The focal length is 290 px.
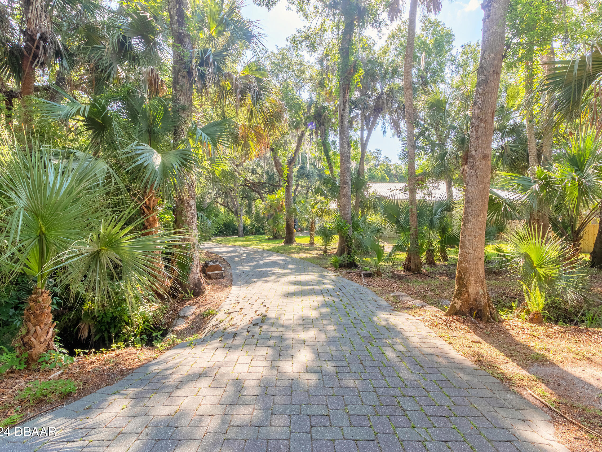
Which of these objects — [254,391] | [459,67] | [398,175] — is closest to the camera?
[254,391]

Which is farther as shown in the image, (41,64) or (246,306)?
(41,64)

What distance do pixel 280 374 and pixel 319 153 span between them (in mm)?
16711

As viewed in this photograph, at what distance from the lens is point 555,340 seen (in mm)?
4033

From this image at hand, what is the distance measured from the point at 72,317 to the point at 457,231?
10.2m

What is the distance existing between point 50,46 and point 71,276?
7.22 metres

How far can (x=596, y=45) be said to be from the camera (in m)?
3.16

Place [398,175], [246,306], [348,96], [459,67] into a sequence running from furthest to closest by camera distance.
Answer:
[398,175] → [459,67] → [348,96] → [246,306]

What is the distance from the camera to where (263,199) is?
2001 cm

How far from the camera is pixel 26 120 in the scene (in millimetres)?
5555

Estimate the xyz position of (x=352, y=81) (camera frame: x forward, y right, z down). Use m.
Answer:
(10.91, 1.97, -5.49)

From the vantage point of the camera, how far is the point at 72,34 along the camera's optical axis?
24.0ft

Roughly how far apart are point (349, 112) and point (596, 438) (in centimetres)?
1808

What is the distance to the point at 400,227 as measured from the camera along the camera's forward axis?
9657mm

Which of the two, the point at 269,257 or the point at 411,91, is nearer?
the point at 411,91

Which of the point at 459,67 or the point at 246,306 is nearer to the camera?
the point at 246,306

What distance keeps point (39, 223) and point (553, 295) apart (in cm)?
737

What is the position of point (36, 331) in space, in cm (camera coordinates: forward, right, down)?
(335, -297, 119)

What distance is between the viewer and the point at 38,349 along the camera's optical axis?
11.1 feet

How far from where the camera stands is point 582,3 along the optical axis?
8484 millimetres

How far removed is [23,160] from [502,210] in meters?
8.65

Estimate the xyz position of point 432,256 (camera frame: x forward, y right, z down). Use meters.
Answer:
(10.29, 4.79, 1.09)

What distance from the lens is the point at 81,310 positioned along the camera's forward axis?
5137 mm
